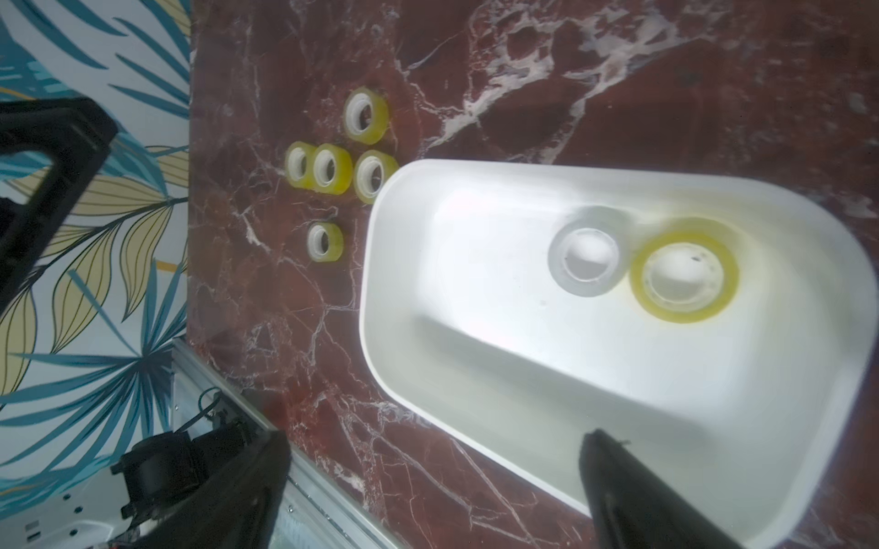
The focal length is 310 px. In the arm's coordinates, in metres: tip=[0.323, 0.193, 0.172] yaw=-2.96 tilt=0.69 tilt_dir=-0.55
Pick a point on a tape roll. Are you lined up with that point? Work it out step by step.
Tape roll: pixel (364, 115)
Going straight down, the gripper lands at: (545, 339)
Gap right in the image ≈ -0.179 m
Gap up in the image ≈ 0.193 m
Image right, in the arm's axes = (cos(yaw), sin(yaw)) = (cos(-2.96), sin(-2.96)) = (-0.984, -0.181)
Image up, in the arm's axes = (-sin(yaw), cos(yaw)) = (0.181, -0.984)
Move = gap right * image right + gap up * image up = -0.179 * (-0.984, -0.181) + 0.193 * (0.181, -0.984) = (0.211, -0.158) m
Target = tip + move = (0.323, 0.193) + (0.211, -0.158) = (0.534, 0.035) m
Length of the move = sqrt(0.211^2 + (-0.158)^2) = 0.264 m
Lined up (within 0.02 m)? 0.264 >= 0.02, so no
